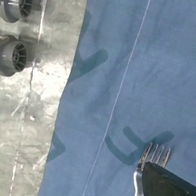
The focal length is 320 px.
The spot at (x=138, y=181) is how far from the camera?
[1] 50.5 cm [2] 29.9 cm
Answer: 2
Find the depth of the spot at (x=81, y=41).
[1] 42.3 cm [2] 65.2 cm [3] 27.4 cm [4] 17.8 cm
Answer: 3
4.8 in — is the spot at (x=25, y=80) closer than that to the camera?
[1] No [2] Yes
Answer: 1
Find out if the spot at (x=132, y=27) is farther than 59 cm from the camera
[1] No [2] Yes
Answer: 1
